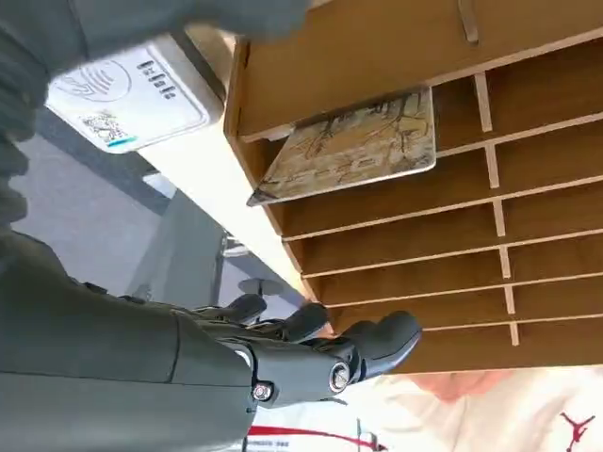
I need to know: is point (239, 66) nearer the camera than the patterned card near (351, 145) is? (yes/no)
no
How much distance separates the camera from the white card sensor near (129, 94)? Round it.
20 cm
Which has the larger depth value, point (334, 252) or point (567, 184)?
point (334, 252)
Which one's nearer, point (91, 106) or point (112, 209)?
point (91, 106)
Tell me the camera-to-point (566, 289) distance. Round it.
20 cm
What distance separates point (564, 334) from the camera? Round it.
21 cm
